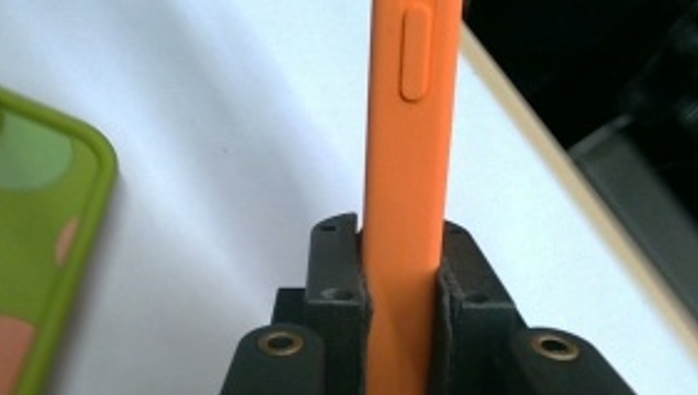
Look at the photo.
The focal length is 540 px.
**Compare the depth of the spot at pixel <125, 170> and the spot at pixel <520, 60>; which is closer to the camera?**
The spot at pixel <125, 170>

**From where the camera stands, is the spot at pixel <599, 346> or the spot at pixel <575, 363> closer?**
The spot at pixel <575, 363>

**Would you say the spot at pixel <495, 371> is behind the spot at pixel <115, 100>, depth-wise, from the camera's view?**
No

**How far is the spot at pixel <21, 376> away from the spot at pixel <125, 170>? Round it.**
Approx. 8 cm

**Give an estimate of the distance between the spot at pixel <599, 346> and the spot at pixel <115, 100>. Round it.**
Approx. 28 cm

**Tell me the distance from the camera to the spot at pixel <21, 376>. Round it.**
Approx. 12 cm

